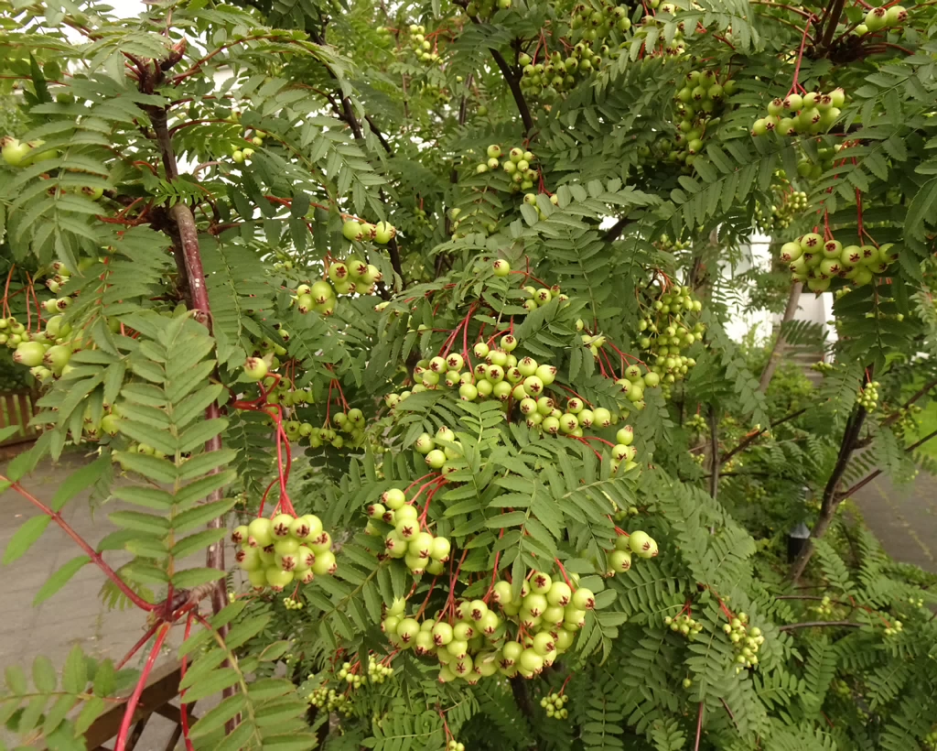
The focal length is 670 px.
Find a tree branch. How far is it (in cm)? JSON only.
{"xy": [210, 411], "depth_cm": 63.2}
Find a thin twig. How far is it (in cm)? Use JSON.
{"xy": [831, 490], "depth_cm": 158.6}
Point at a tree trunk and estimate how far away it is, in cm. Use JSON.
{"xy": [780, 339], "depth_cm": 211.1}
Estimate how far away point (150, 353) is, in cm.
56.8
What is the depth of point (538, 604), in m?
0.616
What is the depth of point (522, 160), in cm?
102.6
